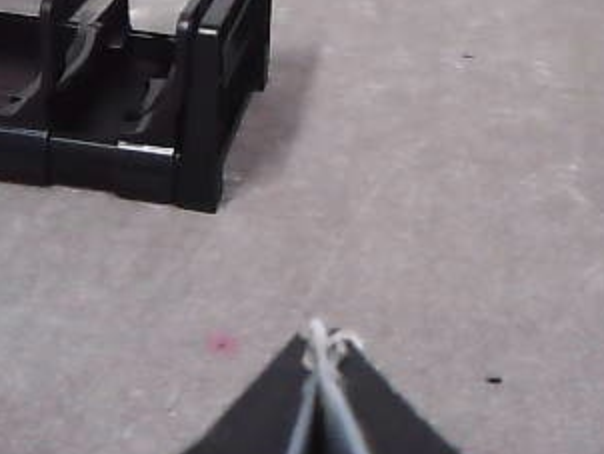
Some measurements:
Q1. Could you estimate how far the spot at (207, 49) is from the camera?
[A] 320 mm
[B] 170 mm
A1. A

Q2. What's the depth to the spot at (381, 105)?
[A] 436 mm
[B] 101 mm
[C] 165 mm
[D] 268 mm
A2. A

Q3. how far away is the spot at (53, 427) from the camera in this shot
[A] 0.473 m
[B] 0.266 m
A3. B

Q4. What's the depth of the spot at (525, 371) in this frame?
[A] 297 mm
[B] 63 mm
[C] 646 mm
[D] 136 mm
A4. A

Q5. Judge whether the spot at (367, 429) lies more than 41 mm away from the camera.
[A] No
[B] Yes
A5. B

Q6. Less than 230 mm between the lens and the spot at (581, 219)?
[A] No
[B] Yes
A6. A

